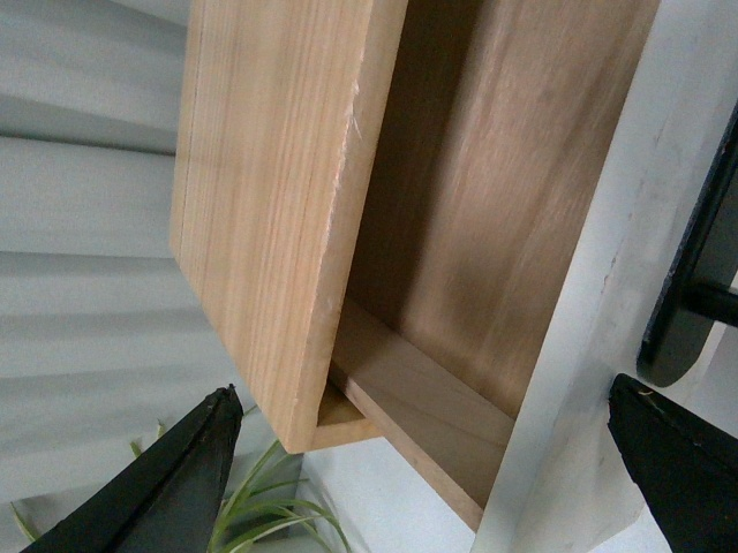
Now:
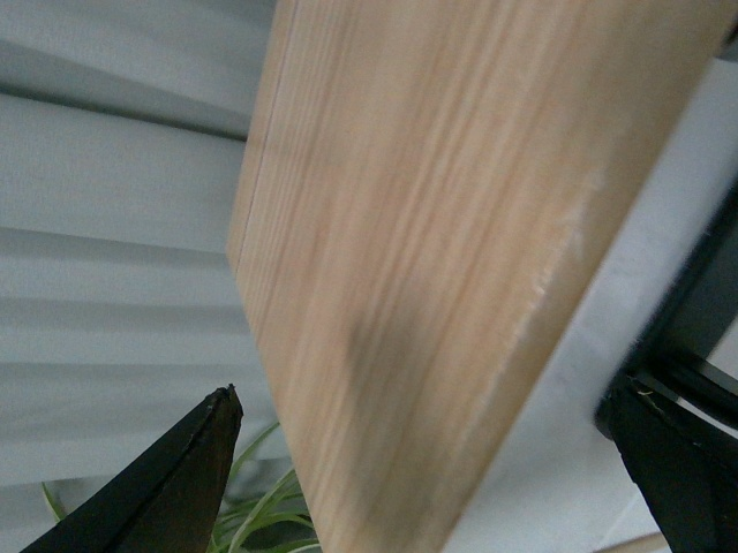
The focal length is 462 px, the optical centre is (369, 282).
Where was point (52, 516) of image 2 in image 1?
[26, 537]
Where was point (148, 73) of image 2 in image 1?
[83, 102]
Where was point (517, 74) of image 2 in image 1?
[320, 42]
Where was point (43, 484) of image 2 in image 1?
[13, 505]
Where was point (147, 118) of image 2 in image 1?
[86, 142]
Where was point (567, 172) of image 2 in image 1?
[344, 88]
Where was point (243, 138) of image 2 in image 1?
[175, 154]
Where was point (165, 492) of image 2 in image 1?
on the gripper
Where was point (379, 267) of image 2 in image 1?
[269, 191]
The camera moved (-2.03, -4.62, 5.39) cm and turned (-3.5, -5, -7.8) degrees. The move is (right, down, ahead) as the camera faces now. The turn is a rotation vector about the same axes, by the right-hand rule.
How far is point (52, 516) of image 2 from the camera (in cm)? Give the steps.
In image 1: (26, 537)
Lens distortion: small
With the camera's turn undone = (26, 537) rotated by (3.5, 5, 7.8) degrees = (67, 446)
Shift in y = 446 - 516 = -70 px
Pixels from centre = 446 - 282 = 164 px
Depth = (focal length * move down - pixels from centre * move ahead) / shift = (462 * (-4.62) - 164 * 5.39) / (-70) = (-2134.44 - 883.96) / (-70) = -3018.4 / (-70) = 43.1 cm
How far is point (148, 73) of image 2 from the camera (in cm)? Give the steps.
In image 1: (83, 102)
Lens distortion: small
With the camera's turn undone = (83, 102) rotated by (3.5, 5, 7.8) degrees = (157, 44)
Shift in y = 44 - 73 = -29 px
Pixels from centre = 44 - 282 = -238 px
Depth = (focal length * move down - pixels from centre * move ahead) / shift = (462 * (-4.62) - (-238) * 5.39) / (-29) = (-2134.44 - (-1282.82)) / (-29) = -851.62 / (-29) = 29.4 cm
